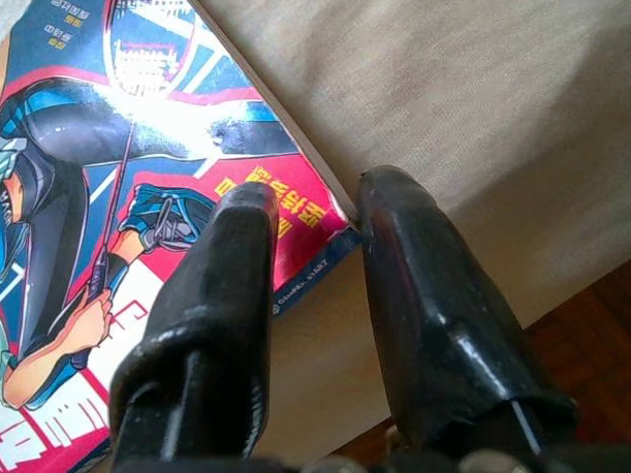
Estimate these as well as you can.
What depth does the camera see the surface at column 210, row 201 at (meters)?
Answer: 0.126 meters
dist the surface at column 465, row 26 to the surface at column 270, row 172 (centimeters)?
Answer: 7.0 centimeters
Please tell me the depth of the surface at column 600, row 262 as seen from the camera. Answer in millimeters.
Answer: 141 millimeters
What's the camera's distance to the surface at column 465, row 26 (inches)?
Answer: 4.6 inches
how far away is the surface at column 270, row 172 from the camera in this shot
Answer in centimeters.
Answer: 11.9 centimeters
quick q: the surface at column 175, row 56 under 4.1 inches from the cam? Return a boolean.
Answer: false
